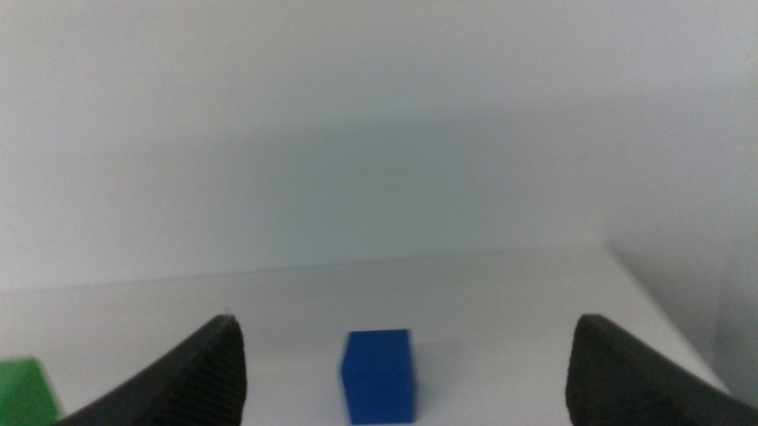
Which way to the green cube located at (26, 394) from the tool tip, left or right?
Left.

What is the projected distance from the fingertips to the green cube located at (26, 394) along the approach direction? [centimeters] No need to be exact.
18 centimeters.

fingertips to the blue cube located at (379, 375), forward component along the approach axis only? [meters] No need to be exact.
0.22 meters.

